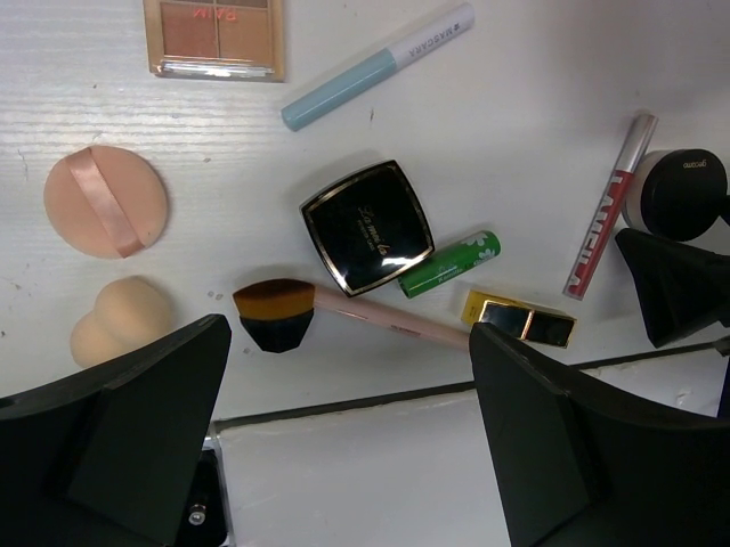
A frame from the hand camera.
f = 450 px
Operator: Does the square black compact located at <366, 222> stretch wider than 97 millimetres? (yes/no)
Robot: no
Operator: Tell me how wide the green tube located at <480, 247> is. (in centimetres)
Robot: I'd estimate 1.9 centimetres.
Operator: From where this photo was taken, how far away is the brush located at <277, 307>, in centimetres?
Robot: It's 25.4 centimetres away.
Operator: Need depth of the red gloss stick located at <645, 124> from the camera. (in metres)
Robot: Somewhere near 0.300 metres.
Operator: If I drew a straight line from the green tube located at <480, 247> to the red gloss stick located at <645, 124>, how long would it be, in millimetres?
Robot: approx 145 millimetres
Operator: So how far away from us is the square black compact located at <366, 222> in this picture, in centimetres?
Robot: It's 25.8 centimetres away.
